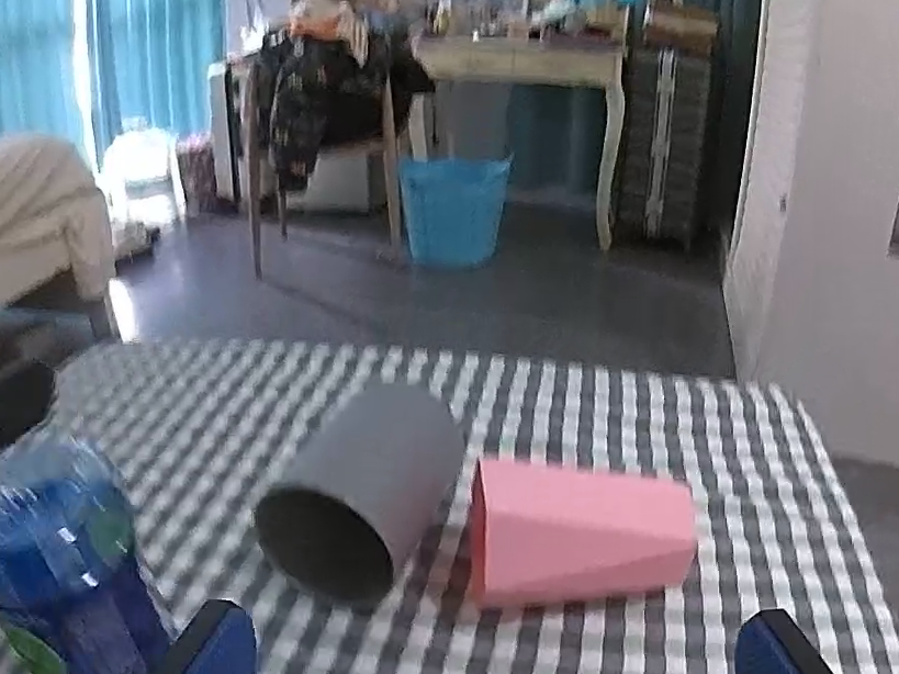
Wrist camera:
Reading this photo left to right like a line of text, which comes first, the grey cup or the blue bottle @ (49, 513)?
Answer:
The blue bottle.
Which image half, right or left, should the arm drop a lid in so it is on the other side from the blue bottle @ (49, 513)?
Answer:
Right.
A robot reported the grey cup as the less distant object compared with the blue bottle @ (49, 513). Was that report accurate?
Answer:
No.
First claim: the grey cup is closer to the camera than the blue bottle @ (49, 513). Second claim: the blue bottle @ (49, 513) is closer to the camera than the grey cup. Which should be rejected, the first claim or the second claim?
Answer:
The first claim.
